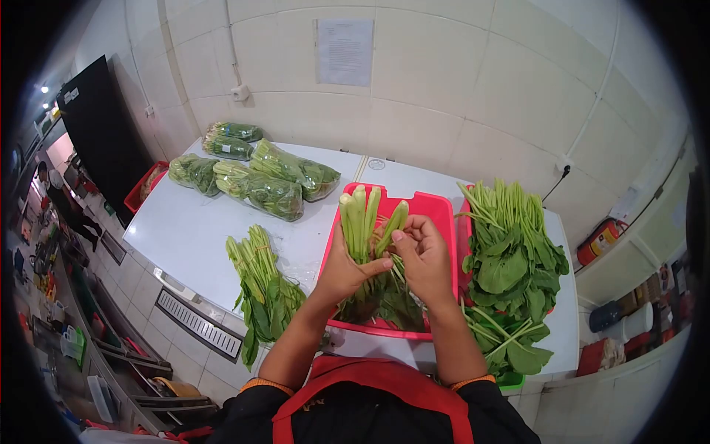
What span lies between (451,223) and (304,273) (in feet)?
1.567

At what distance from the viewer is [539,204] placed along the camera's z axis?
25.17 inches

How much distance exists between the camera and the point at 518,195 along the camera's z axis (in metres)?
0.617

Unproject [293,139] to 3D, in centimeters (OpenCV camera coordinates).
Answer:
(-35.5, -46.6, 117.0)

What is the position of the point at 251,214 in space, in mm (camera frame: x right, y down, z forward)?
(-422, -39, 837)

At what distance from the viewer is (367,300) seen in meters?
0.459

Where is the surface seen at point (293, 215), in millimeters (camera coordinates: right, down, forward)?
(-226, -30, 785)

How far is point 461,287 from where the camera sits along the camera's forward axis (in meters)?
0.616

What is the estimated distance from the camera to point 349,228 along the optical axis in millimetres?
350

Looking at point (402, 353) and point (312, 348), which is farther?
point (402, 353)

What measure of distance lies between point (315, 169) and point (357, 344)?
60.5 cm

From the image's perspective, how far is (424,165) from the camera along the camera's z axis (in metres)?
1.055

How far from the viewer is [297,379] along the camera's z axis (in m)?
0.350

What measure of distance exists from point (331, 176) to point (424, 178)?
44.0 centimetres

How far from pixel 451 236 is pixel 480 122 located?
58.2cm

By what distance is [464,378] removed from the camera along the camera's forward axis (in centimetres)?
31.3

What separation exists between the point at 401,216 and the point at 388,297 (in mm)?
355

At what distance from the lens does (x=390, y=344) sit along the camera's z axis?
578 millimetres

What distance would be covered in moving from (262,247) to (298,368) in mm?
464
